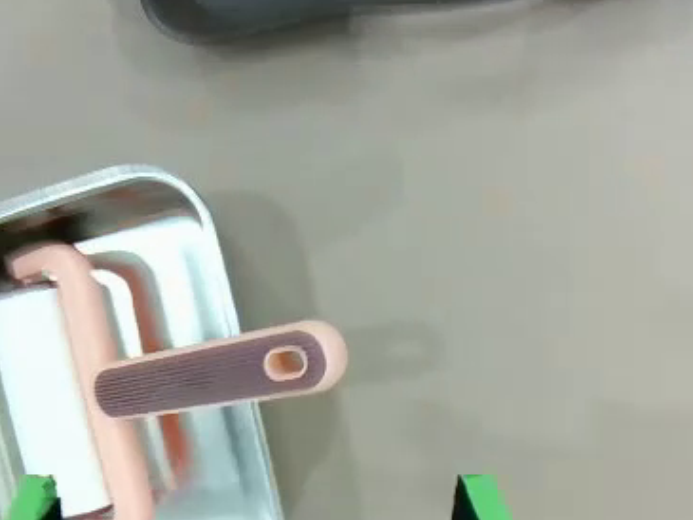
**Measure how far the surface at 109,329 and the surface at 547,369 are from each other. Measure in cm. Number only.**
19.5

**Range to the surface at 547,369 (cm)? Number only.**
30.3

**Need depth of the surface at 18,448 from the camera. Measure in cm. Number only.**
27.5

